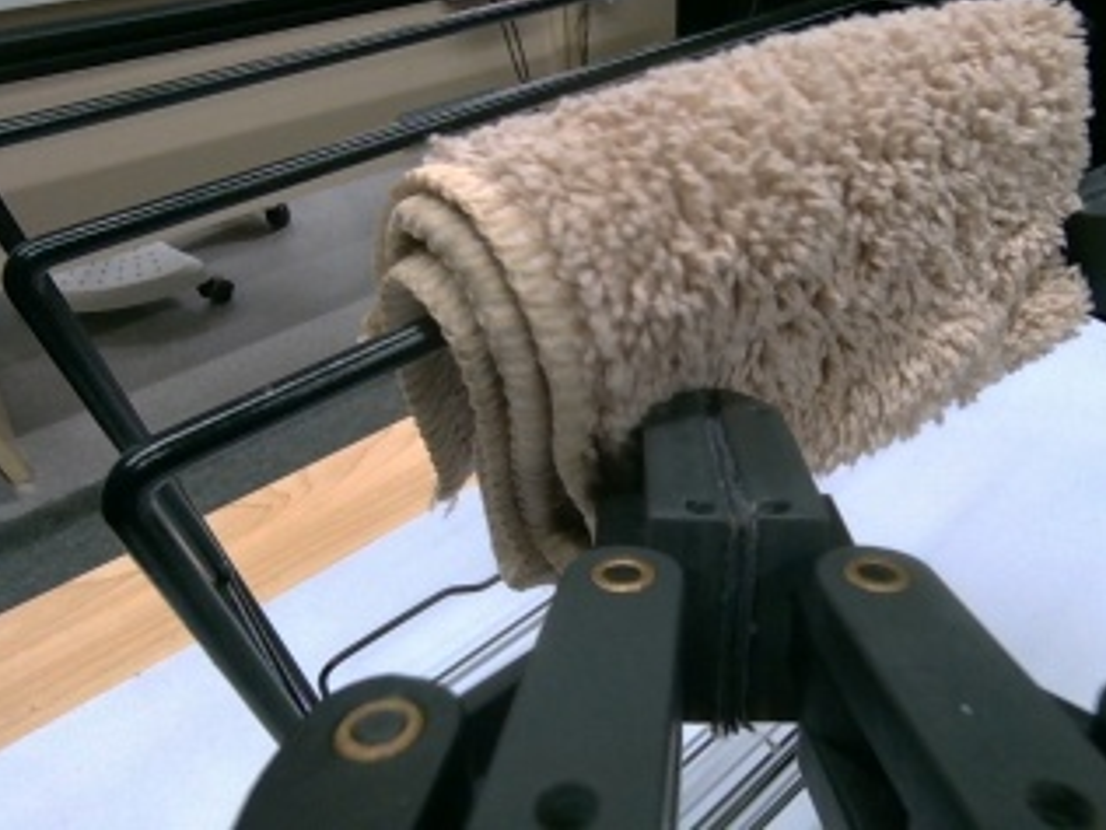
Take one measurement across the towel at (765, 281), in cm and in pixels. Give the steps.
Physical span ≈ 7.1 cm
Opposite edges: (679, 63), (838, 464)
Apparent span = √((838 - 679)² + (464 - 63)²) = 431 px
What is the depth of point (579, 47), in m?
1.513
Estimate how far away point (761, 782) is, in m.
0.303
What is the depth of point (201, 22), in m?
0.815
